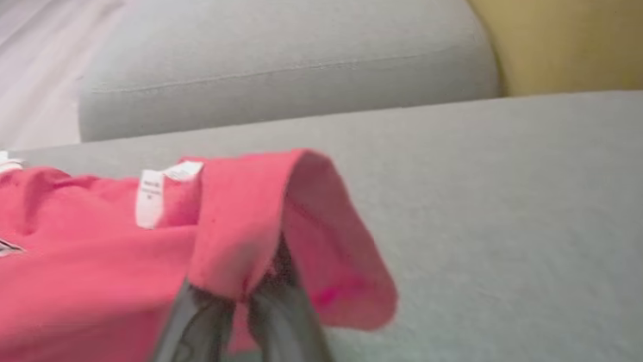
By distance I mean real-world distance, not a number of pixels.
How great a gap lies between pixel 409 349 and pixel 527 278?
75mm

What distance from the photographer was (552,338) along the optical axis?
0.21m

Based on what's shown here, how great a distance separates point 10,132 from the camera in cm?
110.1

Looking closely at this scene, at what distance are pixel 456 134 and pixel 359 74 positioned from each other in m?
0.21

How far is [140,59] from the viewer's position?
1.809ft

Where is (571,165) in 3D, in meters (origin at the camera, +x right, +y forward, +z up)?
(0.159, 0.308, 0.009)

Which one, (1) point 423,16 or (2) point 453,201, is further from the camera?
(1) point 423,16

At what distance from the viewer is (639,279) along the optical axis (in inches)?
9.40

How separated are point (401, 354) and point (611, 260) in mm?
125

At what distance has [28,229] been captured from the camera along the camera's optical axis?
0.26m

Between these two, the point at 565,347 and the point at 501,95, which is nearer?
the point at 565,347

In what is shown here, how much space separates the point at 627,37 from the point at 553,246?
0.30 metres

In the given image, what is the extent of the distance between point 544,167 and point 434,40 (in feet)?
0.93

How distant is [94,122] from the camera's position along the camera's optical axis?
1.799 feet

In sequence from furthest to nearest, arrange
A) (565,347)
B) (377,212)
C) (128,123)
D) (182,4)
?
(182,4), (128,123), (377,212), (565,347)

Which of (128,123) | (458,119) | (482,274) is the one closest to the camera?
(482,274)

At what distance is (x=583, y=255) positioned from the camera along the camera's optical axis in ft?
0.82

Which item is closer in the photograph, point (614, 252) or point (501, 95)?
point (614, 252)

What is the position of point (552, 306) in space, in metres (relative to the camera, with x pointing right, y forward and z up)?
(0.110, 0.227, -0.061)

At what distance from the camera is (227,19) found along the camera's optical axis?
58.6 cm

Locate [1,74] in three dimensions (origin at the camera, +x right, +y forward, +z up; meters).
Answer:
(-1.198, 1.406, 0.408)

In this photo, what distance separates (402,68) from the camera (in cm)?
53.2

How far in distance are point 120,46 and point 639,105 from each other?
59.5cm
